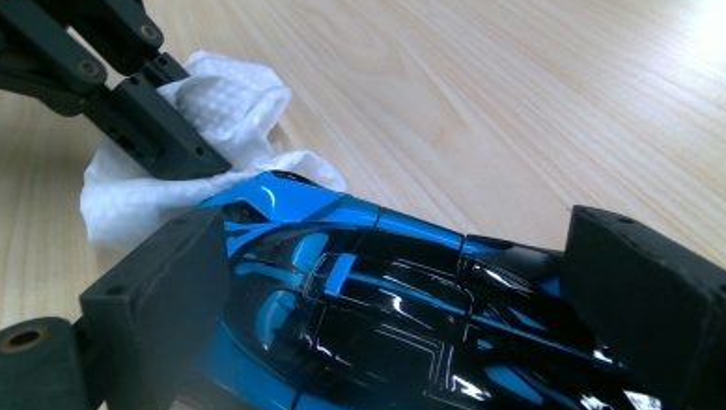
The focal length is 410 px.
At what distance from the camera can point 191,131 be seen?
125 millimetres

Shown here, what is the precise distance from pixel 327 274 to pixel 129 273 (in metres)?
0.041

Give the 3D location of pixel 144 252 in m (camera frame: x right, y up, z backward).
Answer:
(-0.038, -0.008, -0.070)

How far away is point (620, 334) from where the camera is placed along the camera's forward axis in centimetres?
7.3

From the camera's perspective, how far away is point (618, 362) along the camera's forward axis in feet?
0.245

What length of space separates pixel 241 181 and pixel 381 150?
2.55 inches

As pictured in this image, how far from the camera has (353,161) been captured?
0.165 meters

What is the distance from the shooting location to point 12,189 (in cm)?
15.5

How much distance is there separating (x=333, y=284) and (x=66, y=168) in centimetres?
13.9

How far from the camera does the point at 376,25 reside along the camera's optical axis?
0.238 metres

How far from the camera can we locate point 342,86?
19.8cm

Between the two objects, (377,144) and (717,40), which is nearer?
(377,144)

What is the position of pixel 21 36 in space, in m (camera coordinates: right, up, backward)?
(-0.086, 0.043, -0.101)

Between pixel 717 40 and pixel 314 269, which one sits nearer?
pixel 314 269

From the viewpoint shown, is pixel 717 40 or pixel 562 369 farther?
pixel 717 40

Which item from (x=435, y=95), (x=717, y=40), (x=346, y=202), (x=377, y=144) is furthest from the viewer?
(x=717, y=40)

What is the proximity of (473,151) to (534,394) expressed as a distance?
4.22 inches

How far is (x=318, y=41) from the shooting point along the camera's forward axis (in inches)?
8.88

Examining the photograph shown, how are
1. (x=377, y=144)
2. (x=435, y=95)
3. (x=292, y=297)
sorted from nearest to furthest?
(x=292, y=297), (x=377, y=144), (x=435, y=95)

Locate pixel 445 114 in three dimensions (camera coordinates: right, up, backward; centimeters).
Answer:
(3.7, 4.1, -18.5)

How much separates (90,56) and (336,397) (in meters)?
0.110

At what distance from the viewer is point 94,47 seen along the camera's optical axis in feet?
0.434

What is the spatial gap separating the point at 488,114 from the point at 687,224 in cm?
8.6
